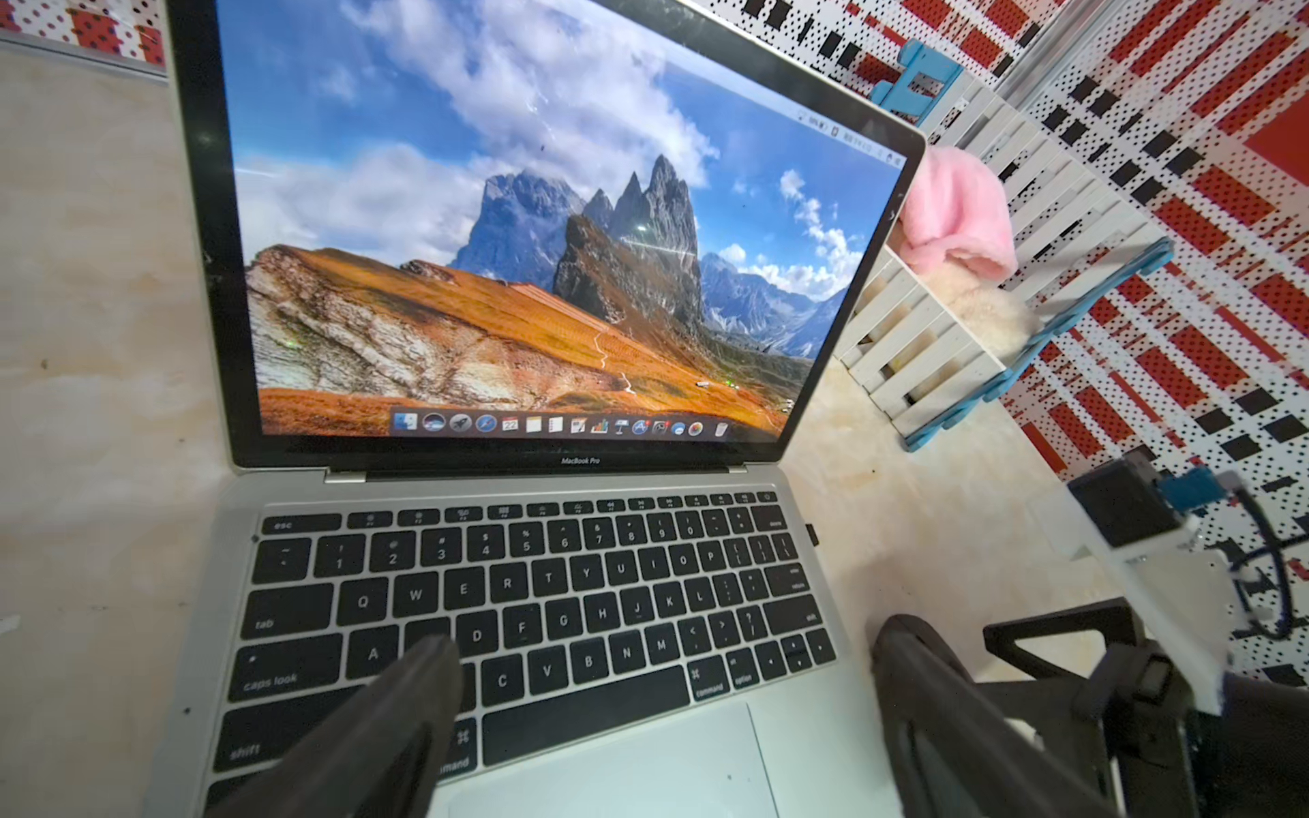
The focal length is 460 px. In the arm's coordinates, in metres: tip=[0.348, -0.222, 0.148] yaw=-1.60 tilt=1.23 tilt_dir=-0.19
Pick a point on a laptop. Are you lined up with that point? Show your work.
Laptop: pixel (543, 217)
Spot straight below the gripper: (526, 749)
Offset right in the image ≈ -0.049 m, after correcting for the viewing angle (in raw pixels, the point is right of the landing spot)
Offset up in the image ≈ 0.153 m
Image right, in the arm's axes = (cos(yaw), sin(yaw)) = (cos(-1.60), sin(-1.60)) = (-0.029, -1.000)
Image up, in the arm's axes = (-sin(yaw), cos(yaw)) = (1.000, -0.029)
Move = offset right × image right + offset up × image up = -0.049 × (-0.029, -1.000) + 0.153 × (1.000, -0.029) = (0.154, 0.045) m
Goal = tip + move = (0.348, -0.222) + (0.154, 0.045) = (0.502, -0.177) m
Distance to move = √(0.154² + 0.045²) = 0.160 m
Lined up (within 0.02 m)? 0.160 ≥ 0.02, so no
